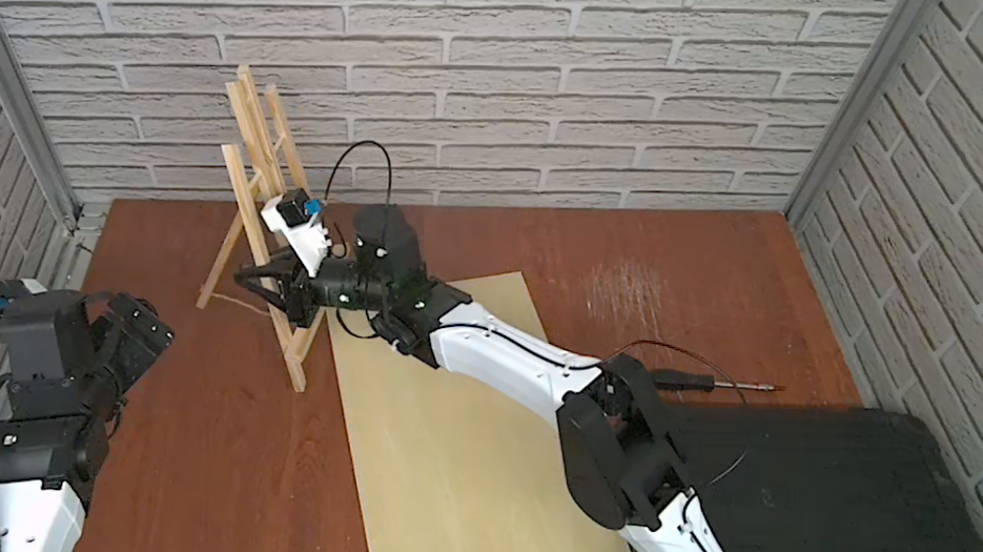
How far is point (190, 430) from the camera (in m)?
0.98
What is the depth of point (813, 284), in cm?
120.0
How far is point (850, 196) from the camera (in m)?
1.13
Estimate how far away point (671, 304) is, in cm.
111.9
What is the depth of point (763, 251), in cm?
120.4
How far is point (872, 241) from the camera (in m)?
1.08
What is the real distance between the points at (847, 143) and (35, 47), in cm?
116.5
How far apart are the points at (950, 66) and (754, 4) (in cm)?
24.1
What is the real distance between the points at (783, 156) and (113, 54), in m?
1.01
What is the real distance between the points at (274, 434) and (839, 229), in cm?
89.4
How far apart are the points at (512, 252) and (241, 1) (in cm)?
54.1
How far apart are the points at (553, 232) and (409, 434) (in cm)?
43.4
